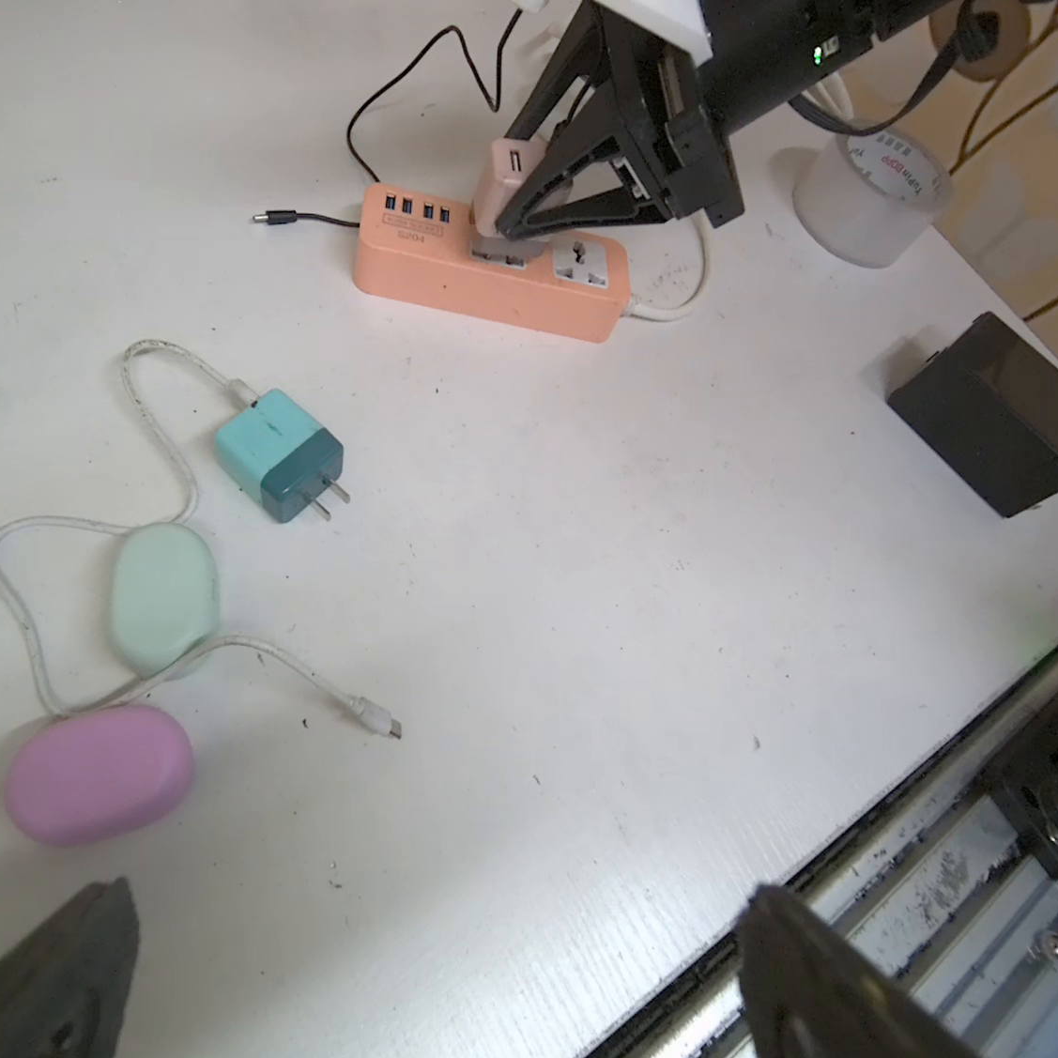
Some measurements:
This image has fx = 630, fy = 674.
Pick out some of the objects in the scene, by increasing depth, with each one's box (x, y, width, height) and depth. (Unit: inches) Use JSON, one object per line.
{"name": "purple oval case", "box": [6, 706, 188, 140], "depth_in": 8.5}
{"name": "mint green oval case", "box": [110, 523, 108, 154], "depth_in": 9.7}
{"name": "teal charger plug", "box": [216, 390, 133, 133], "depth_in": 10.9}
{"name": "orange power strip", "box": [354, 184, 277, 159], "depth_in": 13.3}

